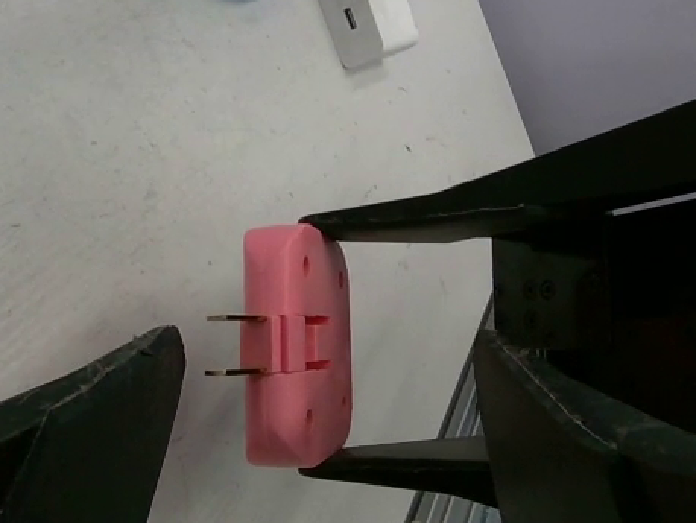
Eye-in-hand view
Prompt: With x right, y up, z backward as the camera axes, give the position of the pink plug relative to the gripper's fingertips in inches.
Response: [-0.3, 0.0, -0.1]

